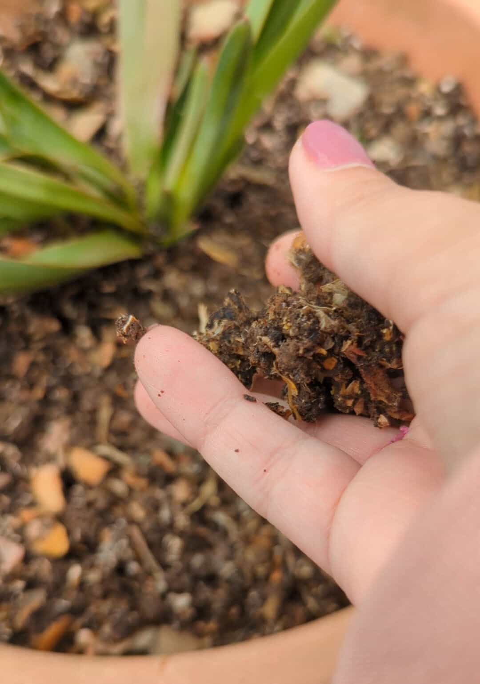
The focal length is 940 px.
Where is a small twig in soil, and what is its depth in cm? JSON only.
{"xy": [145, 553], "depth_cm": 32.0}
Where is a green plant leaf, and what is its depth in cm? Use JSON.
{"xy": [214, 122], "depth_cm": 31.9}
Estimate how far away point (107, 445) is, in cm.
33.4
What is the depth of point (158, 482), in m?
0.332
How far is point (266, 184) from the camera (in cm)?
38.3
